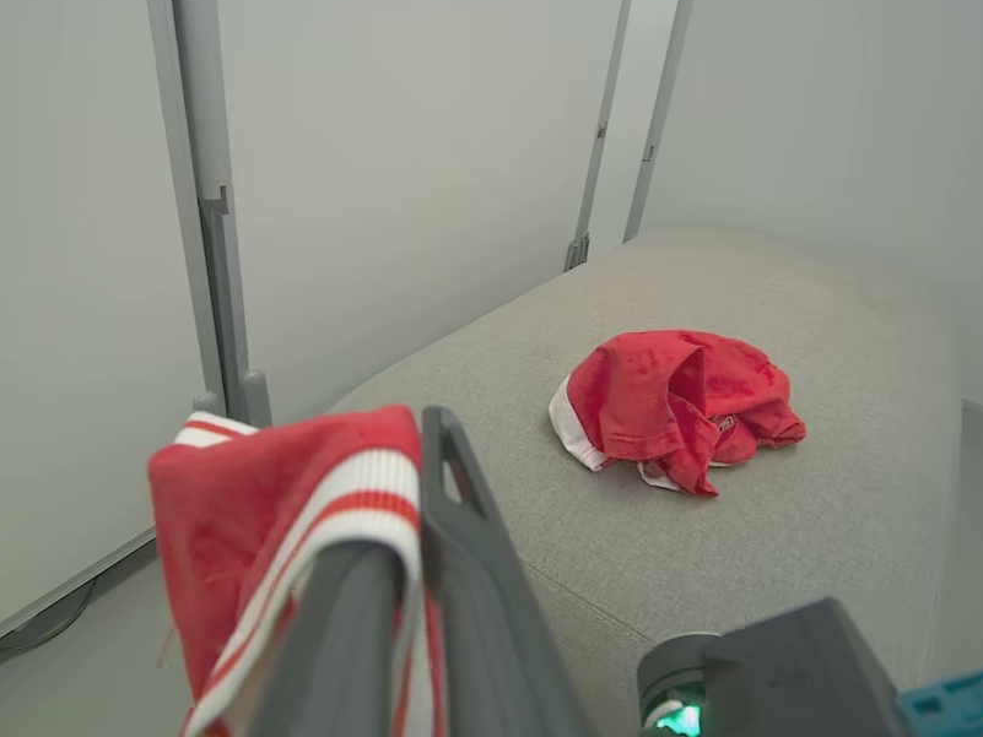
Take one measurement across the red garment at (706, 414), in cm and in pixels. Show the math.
Physical size: about 22.5 cm
Opposite edges: (562, 382), (804, 436)
Size in pixels = sqrt((804 - 562)^2 + (436 - 382)^2) = 248 px
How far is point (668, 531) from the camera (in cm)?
46.0
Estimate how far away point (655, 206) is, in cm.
146.6
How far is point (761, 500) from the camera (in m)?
0.489
